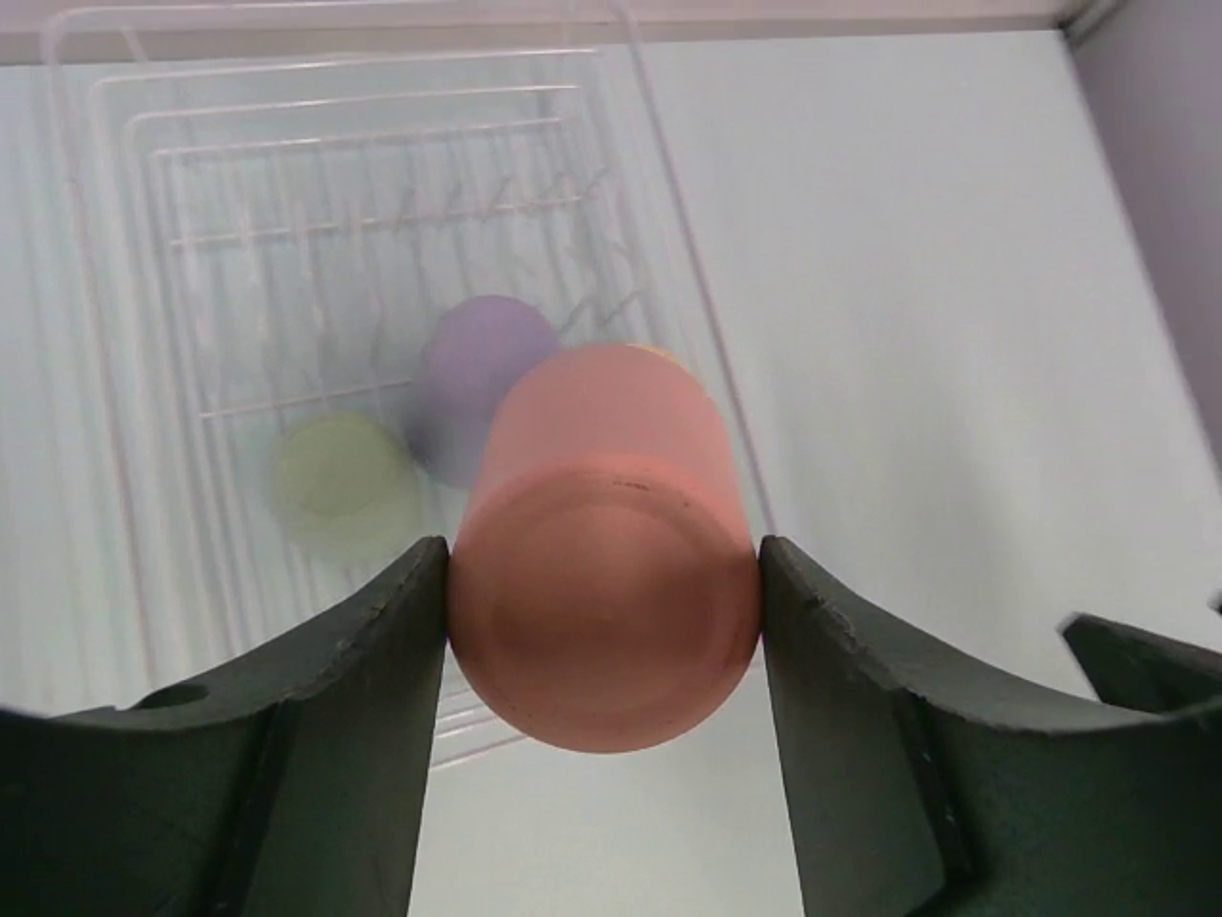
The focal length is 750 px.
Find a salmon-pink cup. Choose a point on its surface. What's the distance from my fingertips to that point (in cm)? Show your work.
Where the fingertips would meet: at (608, 553), depth ~ 14.9 cm
Salmon-pink cup: at (604, 568), depth ~ 13.6 cm
Ahead = object depth - fingertip depth = 13.6 - 14.9 = -1.3 cm
Right of the fingertips ~ -0.1 cm
Down from the fingertips ~ 0.1 cm
Distance = sqrt(ahead**2 + right**2 + down**2) = sqrt((-1.3)**2 + (-0.1)**2 + 0.1**2) = 1.3 cm
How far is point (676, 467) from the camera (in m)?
0.136
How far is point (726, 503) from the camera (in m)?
0.138
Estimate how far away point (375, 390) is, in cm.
47.7
